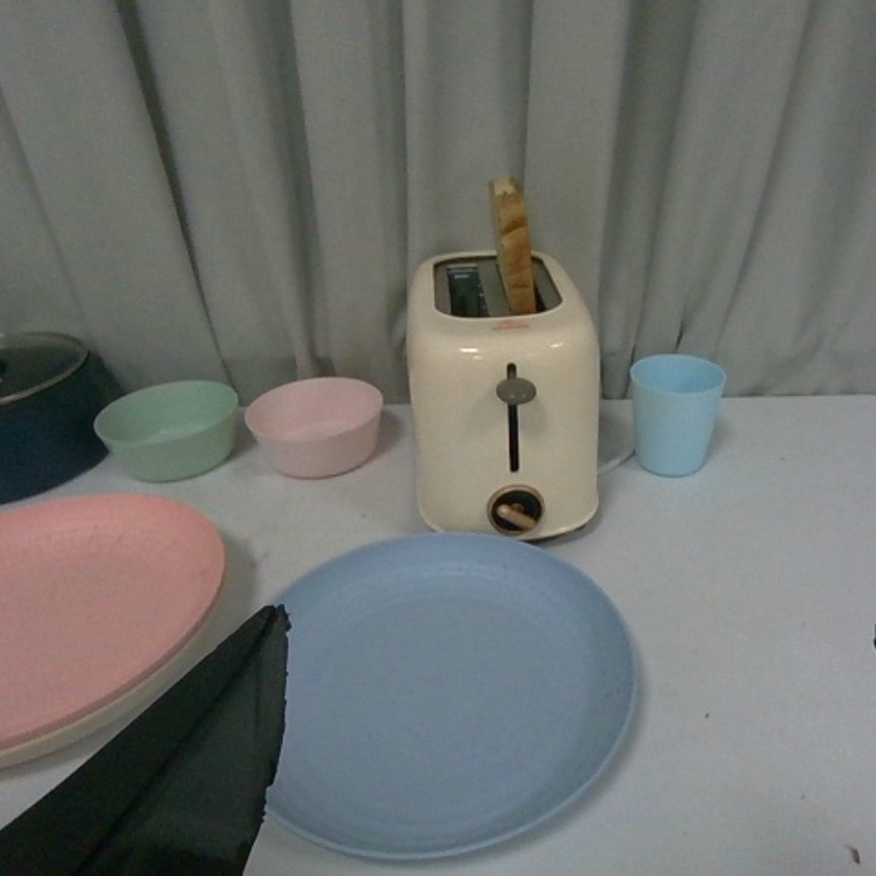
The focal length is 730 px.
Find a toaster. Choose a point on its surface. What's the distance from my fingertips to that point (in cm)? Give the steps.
Where the fingertips would meet: pixel (552, 610), depth ~ 10.0 cm
Toaster: pixel (464, 424), depth ~ 47.1 cm
Forward = object depth - fingertip depth = 47.1 - 10.0 = 37.1 cm
Right of the fingertips ~ -2.8 cm
Down from the fingertips ~ -3.7 cm
Straight-line distance = sqrt(forward**2 + right**2 + down**2) = sqrt(37.1**2 + (-2.8)**2 + (-3.7)**2) = 37.4 cm
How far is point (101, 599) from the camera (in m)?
0.482
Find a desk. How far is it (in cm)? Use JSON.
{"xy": [787, 550], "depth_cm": 52.3}
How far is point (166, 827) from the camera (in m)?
0.070
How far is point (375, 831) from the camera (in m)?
0.336
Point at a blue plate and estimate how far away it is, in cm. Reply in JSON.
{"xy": [442, 685], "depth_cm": 41.5}
